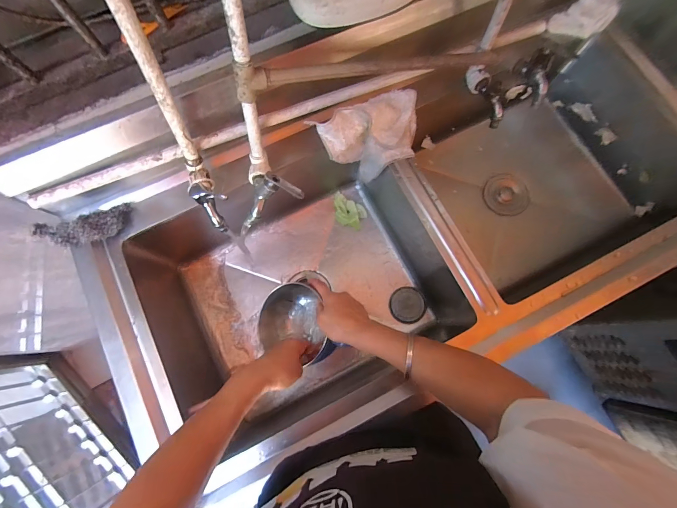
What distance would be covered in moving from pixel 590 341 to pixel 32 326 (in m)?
1.972

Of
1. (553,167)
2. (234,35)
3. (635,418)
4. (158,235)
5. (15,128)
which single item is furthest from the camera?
(635,418)

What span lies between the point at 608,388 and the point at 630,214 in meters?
0.685

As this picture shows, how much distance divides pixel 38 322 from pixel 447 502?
1501mm

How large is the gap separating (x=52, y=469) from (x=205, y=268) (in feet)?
3.574

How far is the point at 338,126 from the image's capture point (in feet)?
1.706

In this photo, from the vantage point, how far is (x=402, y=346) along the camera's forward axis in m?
0.421

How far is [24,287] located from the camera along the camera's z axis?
1.135 meters

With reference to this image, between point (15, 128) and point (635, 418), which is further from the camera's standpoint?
point (635, 418)

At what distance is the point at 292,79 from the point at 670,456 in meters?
1.477

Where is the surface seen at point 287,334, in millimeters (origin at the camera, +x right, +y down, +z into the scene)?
(-97, 155, 598)

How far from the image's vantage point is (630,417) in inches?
40.36

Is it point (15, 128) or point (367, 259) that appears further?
point (367, 259)

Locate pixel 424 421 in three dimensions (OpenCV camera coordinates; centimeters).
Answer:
(13.0, 25.2, 46.9)

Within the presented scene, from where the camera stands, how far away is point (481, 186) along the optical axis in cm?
79.0

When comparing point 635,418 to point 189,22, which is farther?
point 635,418

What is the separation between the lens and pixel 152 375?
0.495 metres

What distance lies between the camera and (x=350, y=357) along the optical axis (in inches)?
27.99

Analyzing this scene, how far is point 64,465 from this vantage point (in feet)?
3.687

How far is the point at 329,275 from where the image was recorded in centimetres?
76.7

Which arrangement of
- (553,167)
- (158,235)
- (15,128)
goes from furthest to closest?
(553,167)
(158,235)
(15,128)

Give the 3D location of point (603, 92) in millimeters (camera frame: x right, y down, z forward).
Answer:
(674, -410, 794)

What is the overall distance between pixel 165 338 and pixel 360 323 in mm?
344
